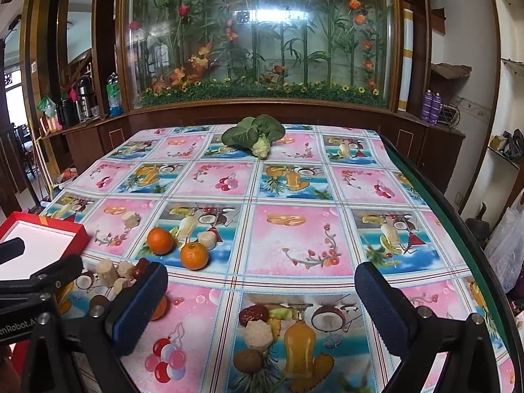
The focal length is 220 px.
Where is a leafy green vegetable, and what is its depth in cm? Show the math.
Pixel: (255, 135)
Edges: (242, 148), (269, 115)
Span in pixels = sqrt((269 - 242)**2 + (148 - 115)**2) = 43 px
Physical span ~ 9.4 cm
Depth = focal length * physical span / span in pixels = 220 * 9.4 / 43 = 48.1 cm
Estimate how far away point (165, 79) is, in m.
1.20
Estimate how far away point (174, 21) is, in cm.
98.5
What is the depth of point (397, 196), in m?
0.35
